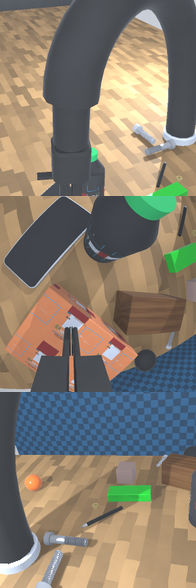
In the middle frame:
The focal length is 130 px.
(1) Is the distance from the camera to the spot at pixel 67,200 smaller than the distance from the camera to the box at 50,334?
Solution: no
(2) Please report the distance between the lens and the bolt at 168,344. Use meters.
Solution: Roughly 0.23 meters.
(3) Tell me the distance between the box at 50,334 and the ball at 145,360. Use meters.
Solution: Close to 0.16 meters.
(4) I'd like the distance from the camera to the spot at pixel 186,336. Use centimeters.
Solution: I'd say 25 centimeters.
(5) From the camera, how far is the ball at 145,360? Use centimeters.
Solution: I'd say 19 centimeters.
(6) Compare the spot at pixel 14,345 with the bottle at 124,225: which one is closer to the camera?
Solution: That would be the bottle at 124,225.
